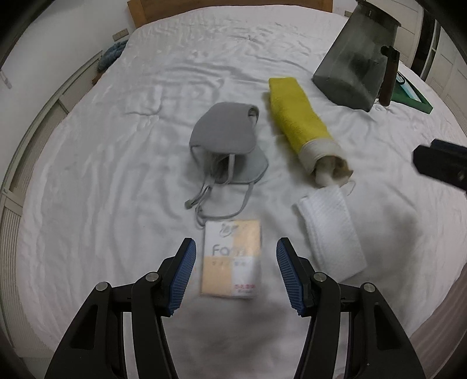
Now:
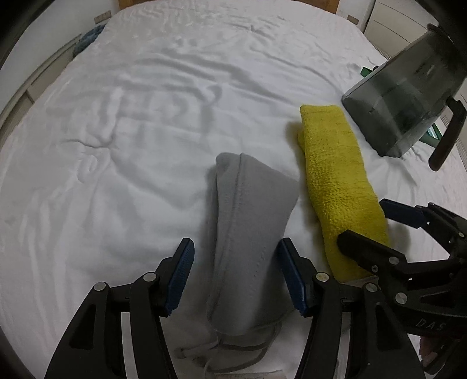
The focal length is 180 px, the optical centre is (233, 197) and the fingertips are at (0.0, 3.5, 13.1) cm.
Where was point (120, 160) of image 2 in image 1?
[166, 116]
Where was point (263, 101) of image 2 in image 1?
[249, 84]
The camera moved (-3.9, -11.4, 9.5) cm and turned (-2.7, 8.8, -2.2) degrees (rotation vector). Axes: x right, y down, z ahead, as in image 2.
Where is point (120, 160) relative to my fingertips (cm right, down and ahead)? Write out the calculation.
In image 1: (166, 116)
Lens distortion: too large to triangulate
Depth: about 13.8 cm
Right of the camera: about -10.3 cm
Down from the camera: about -3.4 cm
Offset = (right, down, depth) - fingertips = (-10.3, -3.4, 13.8) - (0.0, 3.5, 13.1) = (-10.3, -6.9, 0.7) cm
Would closing now pinch that exact spot? no
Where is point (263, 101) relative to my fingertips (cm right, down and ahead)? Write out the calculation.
In image 1: (249, 84)
Lens distortion: noticeable, but triangulation still works here
With the camera's turn undone = (249, 84) rotated by (2.7, -8.8, 2.2) degrees = (226, 72)
Shift in x = 226 - 263 = -37 px
Pixels from centre = 226 - 233 = -7 px
Depth = (focal length * move right - pixels from centre * move ahead) / shift = (180 * (-3.9) - (-7) * 9.5) / (-37) = (-702 - (-66.5)) / (-37) = -635.5 / (-37) = 17.2 cm
Right of the camera: about 3.2 cm
Down from the camera: about -10.3 cm
Offset = (right, down, depth) - fingertips = (3.2, -10.3, 17.2) - (0.0, 3.5, 13.1) = (3.2, -13.8, 4.1) cm
Would closing now pinch that exact spot? no
